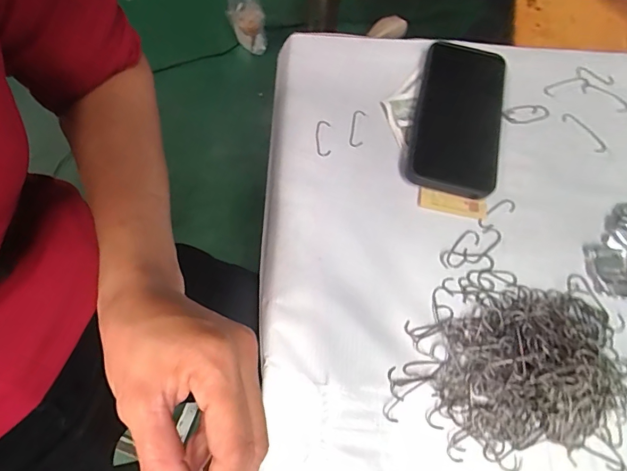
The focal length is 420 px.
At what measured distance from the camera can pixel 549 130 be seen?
455 mm

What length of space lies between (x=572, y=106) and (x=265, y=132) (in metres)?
1.003

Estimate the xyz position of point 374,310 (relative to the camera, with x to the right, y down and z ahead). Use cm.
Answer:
(4.8, 6.2, 35.5)

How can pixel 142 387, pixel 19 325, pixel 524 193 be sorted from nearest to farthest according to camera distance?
pixel 142 387, pixel 19 325, pixel 524 193

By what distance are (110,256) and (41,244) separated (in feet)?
0.402

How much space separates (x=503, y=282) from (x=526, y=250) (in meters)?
0.041

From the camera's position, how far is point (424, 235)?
387 mm

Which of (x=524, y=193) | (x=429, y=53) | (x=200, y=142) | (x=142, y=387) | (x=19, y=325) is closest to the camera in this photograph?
(x=142, y=387)

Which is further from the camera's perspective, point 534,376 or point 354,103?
point 354,103

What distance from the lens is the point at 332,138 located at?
413mm

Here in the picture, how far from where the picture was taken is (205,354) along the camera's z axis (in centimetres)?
17.4

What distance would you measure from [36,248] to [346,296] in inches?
9.66

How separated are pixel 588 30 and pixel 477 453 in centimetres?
75.2

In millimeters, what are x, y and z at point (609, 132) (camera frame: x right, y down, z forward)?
(298, -106, 460)

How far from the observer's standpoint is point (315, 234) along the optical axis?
37.6 cm

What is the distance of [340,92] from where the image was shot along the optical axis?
1.437ft

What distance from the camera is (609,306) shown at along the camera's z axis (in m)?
0.387

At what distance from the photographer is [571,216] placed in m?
0.417

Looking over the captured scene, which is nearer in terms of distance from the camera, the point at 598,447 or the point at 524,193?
the point at 598,447

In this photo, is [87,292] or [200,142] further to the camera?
[200,142]

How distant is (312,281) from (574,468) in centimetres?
23.4

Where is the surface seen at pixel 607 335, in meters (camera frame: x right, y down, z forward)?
(0.227, 0.077, 0.358)

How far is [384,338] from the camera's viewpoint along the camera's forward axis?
1.146 ft
